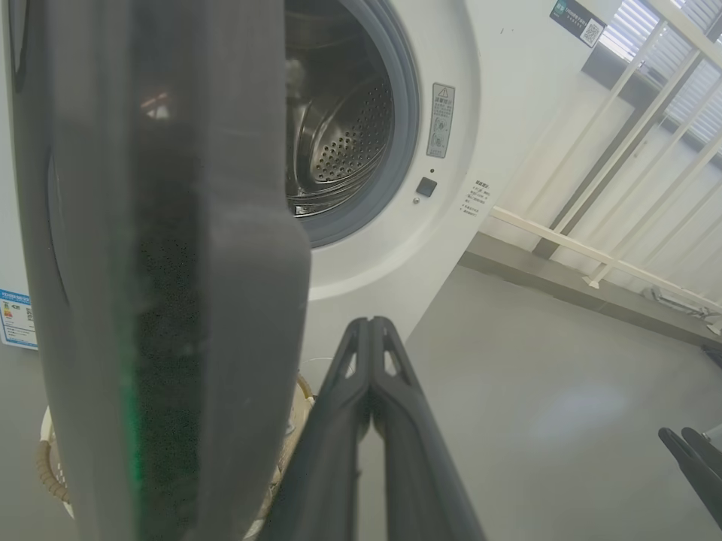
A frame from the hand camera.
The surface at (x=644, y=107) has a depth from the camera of 128.2 centimeters.
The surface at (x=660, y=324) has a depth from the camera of 180.0 centimeters.
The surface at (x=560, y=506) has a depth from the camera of 73.1 centimeters.
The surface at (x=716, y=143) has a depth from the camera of 142.9 centimeters.
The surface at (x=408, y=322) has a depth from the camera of 57.2 centimeters.
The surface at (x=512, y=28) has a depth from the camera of 36.1 centimeters.
